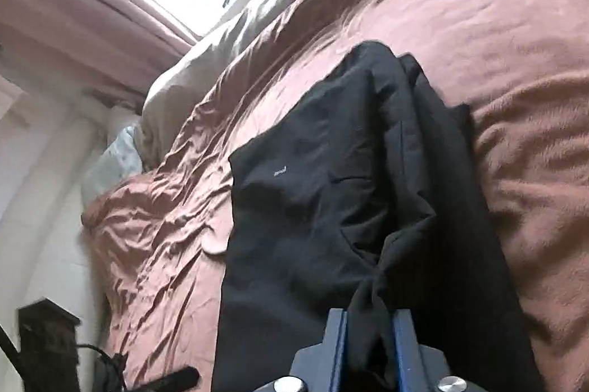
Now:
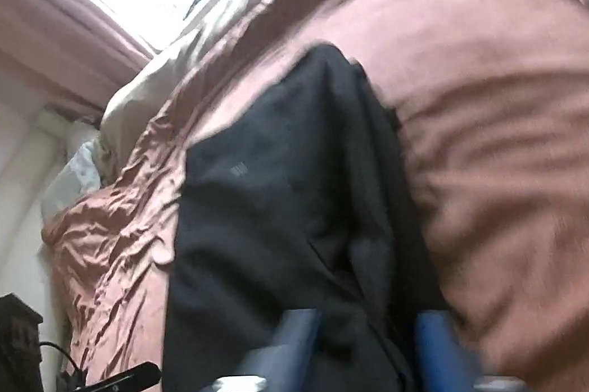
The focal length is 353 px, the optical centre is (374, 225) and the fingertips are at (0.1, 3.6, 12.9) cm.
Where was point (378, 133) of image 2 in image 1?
[432, 136]
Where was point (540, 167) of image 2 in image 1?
out of view
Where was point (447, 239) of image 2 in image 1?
[532, 249]
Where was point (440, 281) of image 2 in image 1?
[520, 292]
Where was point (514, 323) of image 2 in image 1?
out of view
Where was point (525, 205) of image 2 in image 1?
out of view
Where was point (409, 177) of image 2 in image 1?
[487, 183]
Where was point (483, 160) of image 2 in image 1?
[564, 169]
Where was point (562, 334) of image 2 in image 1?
out of view
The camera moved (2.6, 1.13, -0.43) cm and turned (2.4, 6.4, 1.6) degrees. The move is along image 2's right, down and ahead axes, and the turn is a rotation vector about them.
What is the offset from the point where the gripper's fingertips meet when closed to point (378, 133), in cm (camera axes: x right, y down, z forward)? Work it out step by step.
Same point in image 1: (432, 136)
Lens distortion: too large to triangulate
Depth ≈ 24.0 cm
Right of the camera = (x − centre x) × depth ÷ focal length = (378 − 374) × 24.0 ÷ 353 = 0.3 cm
Down from the camera = (y − centre y) × depth ÷ focal length = (133 − 225) × 24.0 ÷ 353 = -6.3 cm
From the fingertips = (right, down, depth) − fingertips = (0.3, -6.3, 24.0) − (0.1, 3.6, 12.9) = (0.2, -9.9, 11.1) cm
If I closed now, would that point be between the fingertips? no
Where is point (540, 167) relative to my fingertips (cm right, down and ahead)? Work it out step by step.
Same point in image 1: out of view, so can't triangulate
Depth ≈ 17.9 cm
Right of the camera ≈ 9.2 cm
Down from the camera ≈ -3.2 cm
From the fingertips = (right, down, depth) − fingertips = (9.2, -3.2, 17.9) − (0.1, 3.6, 12.9) = (9.1, -6.8, 5.0) cm
If I closed now, would that point be between the fingertips? no
